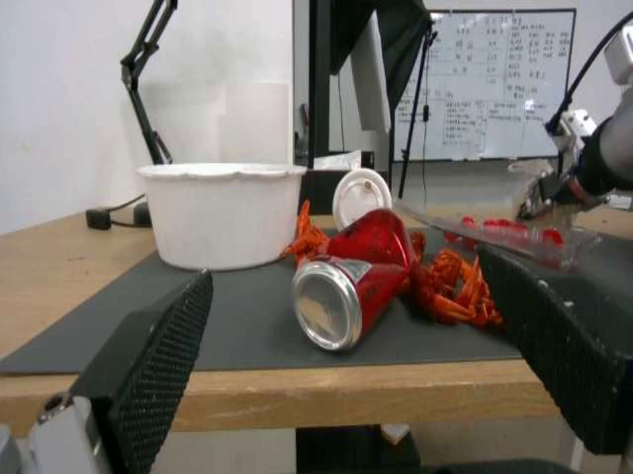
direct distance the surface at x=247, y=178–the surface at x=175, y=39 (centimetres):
57
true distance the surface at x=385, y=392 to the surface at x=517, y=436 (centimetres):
155
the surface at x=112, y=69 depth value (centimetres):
73
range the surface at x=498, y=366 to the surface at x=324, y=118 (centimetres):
81
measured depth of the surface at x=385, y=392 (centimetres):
19
